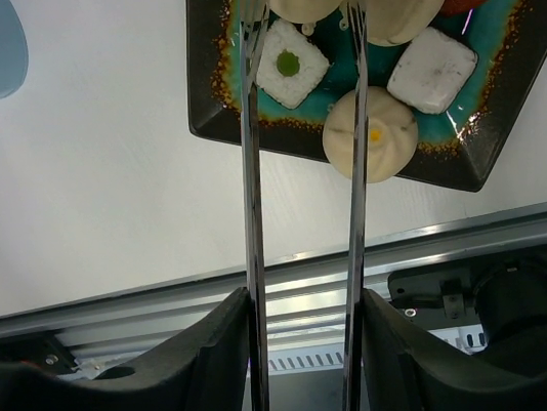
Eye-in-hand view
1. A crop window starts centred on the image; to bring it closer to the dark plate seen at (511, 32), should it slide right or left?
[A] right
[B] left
[A]
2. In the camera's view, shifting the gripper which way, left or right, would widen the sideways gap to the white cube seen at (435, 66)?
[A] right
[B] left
[B]
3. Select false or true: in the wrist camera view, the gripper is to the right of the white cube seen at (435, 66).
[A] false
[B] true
[A]
